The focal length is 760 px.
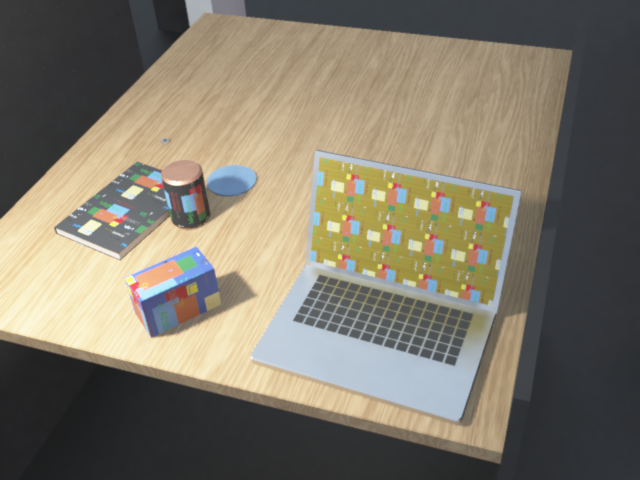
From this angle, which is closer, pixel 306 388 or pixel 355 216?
pixel 306 388

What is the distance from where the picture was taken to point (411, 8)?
163.89 inches

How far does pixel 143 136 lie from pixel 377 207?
66.7 centimetres

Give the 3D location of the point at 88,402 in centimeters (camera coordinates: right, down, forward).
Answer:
(-68.8, 48.3, 225.8)

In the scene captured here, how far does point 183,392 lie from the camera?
7.445ft

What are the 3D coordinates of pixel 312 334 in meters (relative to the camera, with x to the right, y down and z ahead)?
(-0.012, 0.147, 1.183)

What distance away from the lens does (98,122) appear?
5.590 feet

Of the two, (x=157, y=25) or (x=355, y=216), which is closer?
(x=355, y=216)

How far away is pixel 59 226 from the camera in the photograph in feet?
4.613

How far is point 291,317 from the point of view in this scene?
3.978ft

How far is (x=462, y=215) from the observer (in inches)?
45.98

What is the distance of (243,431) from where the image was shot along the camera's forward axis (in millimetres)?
2156

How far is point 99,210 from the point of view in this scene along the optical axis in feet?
4.712

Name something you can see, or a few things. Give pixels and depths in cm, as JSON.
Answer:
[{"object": "coaster", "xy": [231, 180], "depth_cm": 150.9}, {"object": "box", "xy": [173, 291], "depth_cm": 118.1}]

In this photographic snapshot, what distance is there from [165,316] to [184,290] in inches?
2.08

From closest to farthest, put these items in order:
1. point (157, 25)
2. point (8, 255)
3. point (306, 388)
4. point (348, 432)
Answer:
point (306, 388) < point (8, 255) < point (348, 432) < point (157, 25)

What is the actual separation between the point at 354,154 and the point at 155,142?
431mm

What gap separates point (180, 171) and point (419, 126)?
21.64 inches
